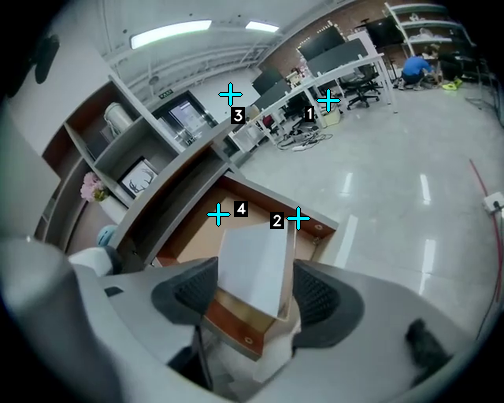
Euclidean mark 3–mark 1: 304.5 cm.
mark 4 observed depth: 22.3 cm.
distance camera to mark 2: 16.8 cm.
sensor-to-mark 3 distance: 295.3 cm.
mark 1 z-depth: 136.5 cm.
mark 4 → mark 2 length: 14.6 cm.
